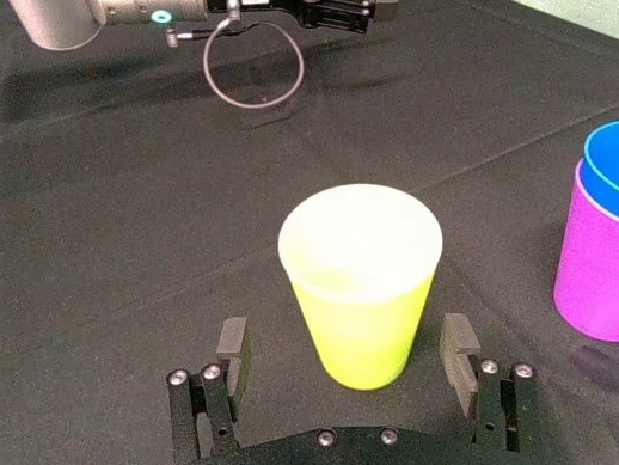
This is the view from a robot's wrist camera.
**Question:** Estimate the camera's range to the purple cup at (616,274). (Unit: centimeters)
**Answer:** 19.6 cm

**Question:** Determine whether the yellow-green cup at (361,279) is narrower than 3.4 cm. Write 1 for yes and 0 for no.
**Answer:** 0

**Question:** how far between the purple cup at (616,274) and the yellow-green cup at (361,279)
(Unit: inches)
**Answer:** 4.2 in

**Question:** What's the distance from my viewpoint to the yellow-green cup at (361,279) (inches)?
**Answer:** 8.5 in

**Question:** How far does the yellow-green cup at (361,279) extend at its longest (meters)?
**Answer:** 0.087 m

